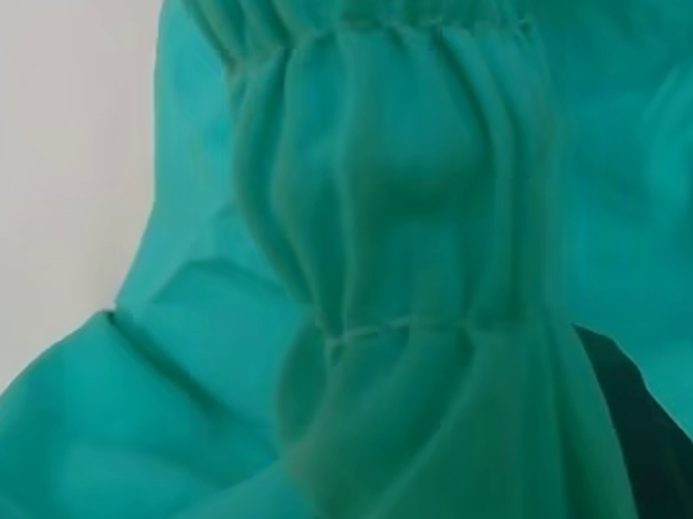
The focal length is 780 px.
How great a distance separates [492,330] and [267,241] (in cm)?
2.0

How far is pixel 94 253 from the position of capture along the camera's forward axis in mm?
237

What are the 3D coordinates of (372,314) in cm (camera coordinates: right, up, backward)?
(0.2, -0.4, -6.2)

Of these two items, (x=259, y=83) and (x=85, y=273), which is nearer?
(x=259, y=83)

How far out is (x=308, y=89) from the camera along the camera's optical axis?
0.211 feet

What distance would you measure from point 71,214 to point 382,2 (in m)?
0.20

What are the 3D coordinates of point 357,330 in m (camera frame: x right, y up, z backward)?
(0.001, -0.006, -0.062)

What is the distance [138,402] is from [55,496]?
0.02 metres

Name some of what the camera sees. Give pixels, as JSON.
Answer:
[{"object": "gathered elastic", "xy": [402, 173]}]

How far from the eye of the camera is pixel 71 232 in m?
0.24

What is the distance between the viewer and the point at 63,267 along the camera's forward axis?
9.41 inches

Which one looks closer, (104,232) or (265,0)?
(265,0)

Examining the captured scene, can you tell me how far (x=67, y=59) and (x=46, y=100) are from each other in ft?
0.05

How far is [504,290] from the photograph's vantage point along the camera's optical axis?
6.2cm

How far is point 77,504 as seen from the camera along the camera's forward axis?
0.10m

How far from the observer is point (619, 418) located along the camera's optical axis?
62 millimetres

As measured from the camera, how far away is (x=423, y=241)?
0.06 metres
